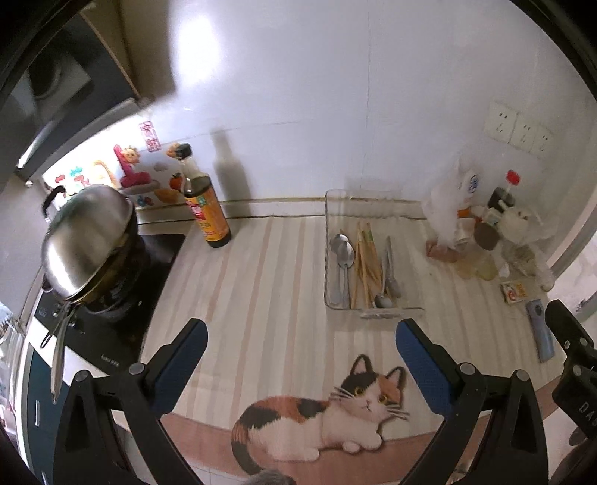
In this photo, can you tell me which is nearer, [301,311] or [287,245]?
[301,311]

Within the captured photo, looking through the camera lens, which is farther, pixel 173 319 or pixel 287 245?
pixel 287 245

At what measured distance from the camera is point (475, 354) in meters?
0.312

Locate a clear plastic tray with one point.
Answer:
[332,209]

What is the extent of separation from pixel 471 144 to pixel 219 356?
2.187 ft

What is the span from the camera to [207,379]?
33.3 cm

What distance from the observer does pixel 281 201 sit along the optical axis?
53.7 centimetres

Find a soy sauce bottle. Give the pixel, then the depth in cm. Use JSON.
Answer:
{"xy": [207, 209], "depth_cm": 43.2}

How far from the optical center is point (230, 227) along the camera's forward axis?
22.06 inches

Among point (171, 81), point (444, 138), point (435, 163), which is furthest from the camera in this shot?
point (435, 163)

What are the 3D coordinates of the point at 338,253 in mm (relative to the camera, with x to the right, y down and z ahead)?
(85, -2, 483)

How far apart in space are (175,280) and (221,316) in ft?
0.513

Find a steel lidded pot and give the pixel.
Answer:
[88,239]

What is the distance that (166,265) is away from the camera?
1.628ft

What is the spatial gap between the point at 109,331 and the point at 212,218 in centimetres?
37.7

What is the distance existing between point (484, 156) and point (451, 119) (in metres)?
0.137

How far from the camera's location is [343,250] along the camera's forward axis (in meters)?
0.485

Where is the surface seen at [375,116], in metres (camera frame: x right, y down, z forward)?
(0.143, -0.256, 0.356)

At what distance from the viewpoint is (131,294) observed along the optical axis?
1.382ft

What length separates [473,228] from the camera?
365 millimetres
